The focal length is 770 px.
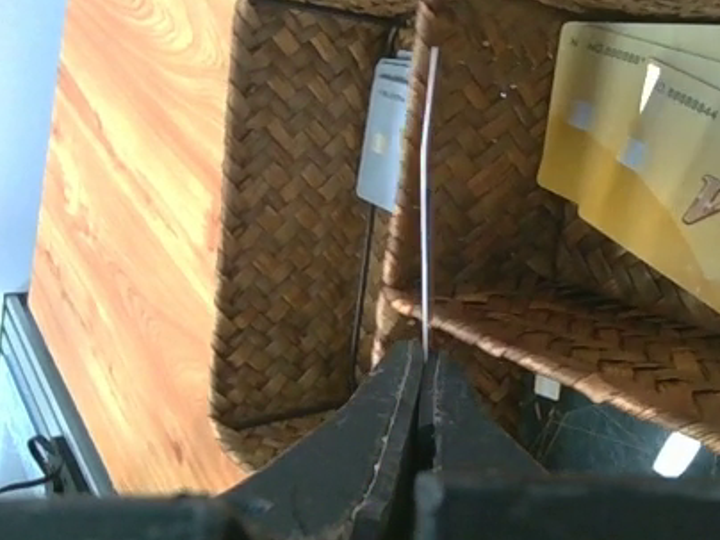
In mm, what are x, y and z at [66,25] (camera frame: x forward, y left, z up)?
(694, 250, 211)

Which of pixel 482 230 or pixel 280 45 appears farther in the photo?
pixel 280 45

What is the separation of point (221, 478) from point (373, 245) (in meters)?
0.23

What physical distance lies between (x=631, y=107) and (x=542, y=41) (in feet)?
0.13

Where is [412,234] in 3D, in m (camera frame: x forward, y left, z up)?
(0.230, -0.017, 0.011)

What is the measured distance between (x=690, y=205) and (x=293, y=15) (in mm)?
176

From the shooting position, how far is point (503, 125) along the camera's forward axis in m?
0.24

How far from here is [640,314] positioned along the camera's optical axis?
0.782 feet

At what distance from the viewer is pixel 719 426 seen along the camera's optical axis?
0.15 meters

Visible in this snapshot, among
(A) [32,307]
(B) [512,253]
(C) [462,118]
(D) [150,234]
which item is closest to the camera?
(C) [462,118]

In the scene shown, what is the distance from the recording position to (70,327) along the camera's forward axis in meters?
0.73

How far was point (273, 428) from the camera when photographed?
342mm

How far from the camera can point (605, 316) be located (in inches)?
9.24

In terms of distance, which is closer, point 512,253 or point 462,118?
point 462,118

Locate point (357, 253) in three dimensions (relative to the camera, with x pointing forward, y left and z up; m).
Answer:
(0.361, 0.000, 0.008)

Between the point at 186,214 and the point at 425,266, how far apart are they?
328 millimetres

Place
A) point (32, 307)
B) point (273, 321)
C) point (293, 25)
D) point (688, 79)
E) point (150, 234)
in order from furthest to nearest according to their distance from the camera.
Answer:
1. point (32, 307)
2. point (150, 234)
3. point (273, 321)
4. point (293, 25)
5. point (688, 79)

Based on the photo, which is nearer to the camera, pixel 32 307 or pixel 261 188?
pixel 261 188

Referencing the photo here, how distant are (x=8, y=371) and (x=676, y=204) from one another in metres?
0.84

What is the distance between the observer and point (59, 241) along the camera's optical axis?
0.74 metres

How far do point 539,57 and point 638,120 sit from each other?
0.138 feet

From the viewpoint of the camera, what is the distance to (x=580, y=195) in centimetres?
24.1

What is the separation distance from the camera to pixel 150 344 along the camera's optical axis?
58.6cm
